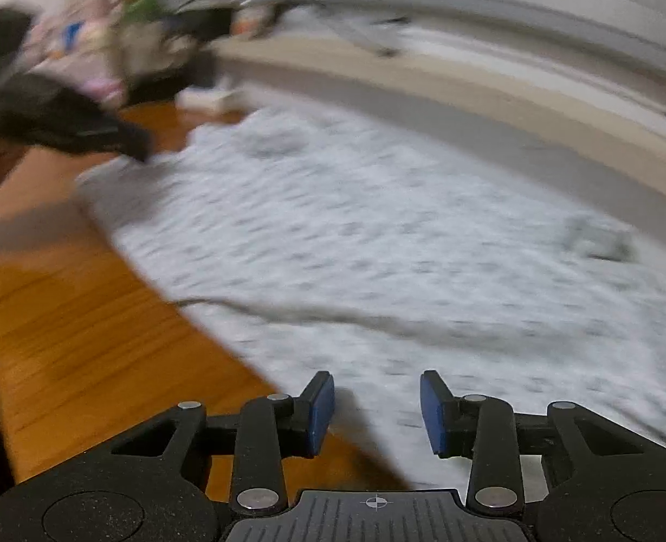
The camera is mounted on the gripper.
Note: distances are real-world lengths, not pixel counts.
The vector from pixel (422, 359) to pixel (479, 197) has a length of 187 millimetres.
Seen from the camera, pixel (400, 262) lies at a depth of 234 millimetres.
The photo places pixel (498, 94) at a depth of 282 millimetres.
